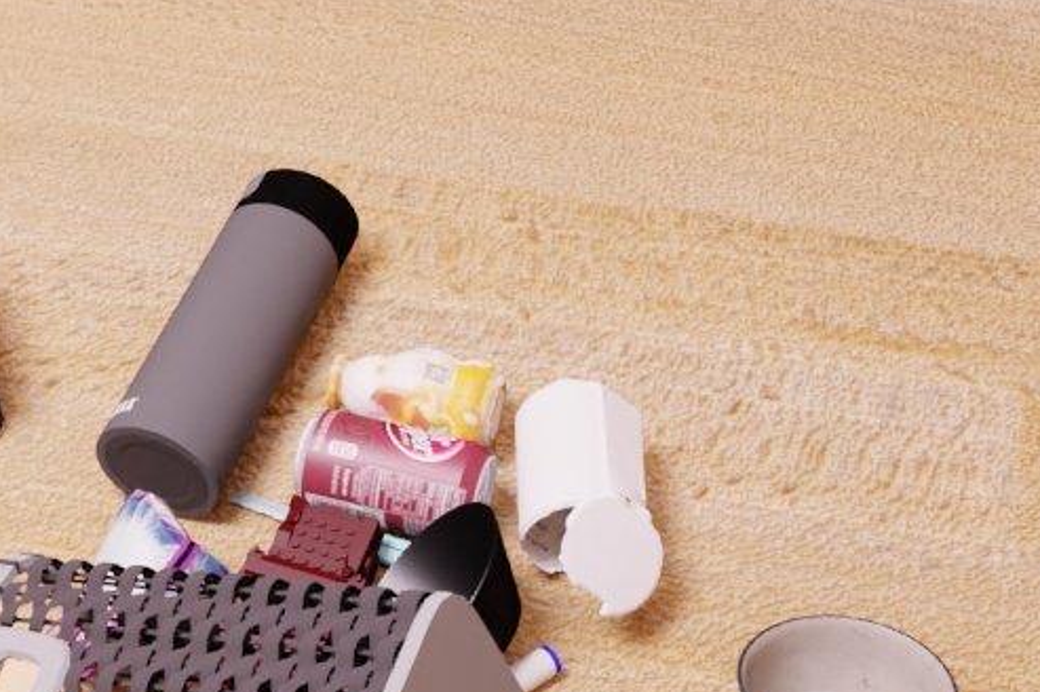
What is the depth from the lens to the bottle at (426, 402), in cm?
121.5
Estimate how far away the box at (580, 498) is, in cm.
114.1
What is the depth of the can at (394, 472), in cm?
118.0
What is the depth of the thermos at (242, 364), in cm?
124.3
